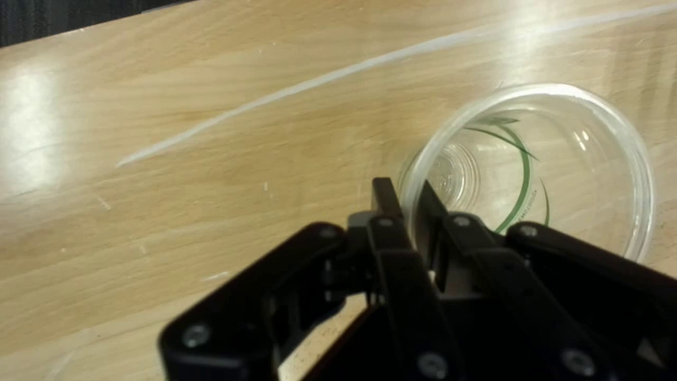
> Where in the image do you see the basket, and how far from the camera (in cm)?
The camera can't see the basket from here.
